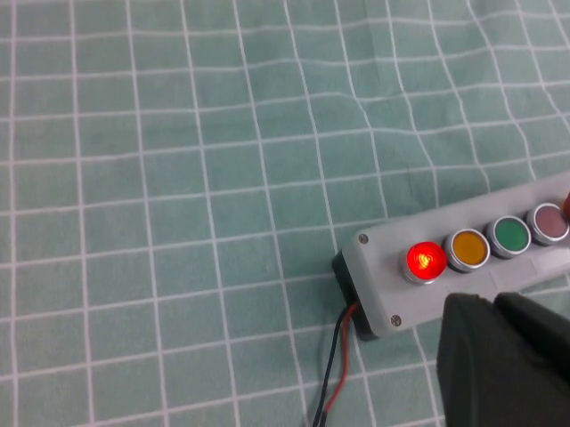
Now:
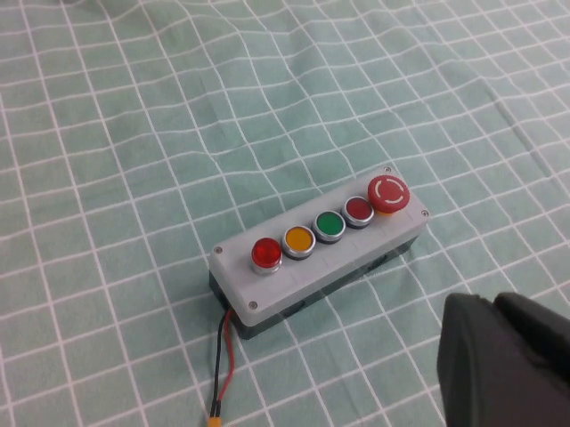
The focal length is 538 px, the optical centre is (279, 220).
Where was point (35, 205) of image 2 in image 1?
[148, 124]
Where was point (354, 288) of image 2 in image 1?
hidden
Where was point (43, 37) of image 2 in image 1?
out of view
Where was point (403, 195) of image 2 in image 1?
out of view
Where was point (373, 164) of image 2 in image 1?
[556, 150]
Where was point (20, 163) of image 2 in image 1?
[138, 67]
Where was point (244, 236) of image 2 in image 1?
[396, 225]
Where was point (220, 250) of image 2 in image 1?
[365, 239]
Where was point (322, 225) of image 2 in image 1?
[501, 235]
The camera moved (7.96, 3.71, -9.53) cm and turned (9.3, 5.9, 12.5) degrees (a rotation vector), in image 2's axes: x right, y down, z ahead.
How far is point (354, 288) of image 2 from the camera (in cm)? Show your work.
Match in image 1: hidden, so can't triangulate
Depth by eye ≈ 52.8 cm
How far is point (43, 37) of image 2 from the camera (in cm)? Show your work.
Match in image 1: out of view, so can't triangulate
Depth by eye ≈ 65.3 cm
